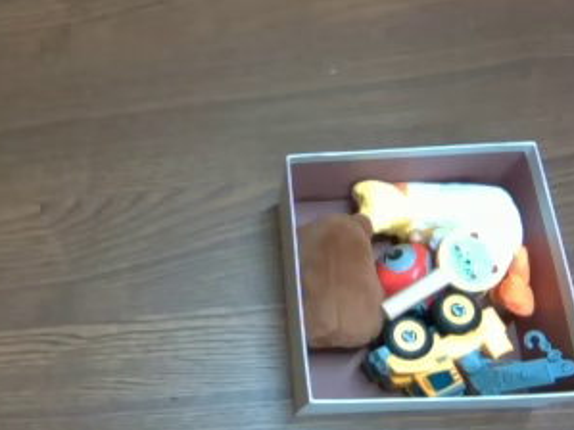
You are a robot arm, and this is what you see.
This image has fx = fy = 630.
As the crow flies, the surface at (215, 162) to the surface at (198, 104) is 6.6 cm.
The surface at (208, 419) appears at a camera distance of 50.5 cm.
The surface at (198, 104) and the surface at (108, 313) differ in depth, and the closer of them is the surface at (108, 313).
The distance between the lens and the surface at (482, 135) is 63.3 cm.
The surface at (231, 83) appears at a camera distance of 63.3 cm.
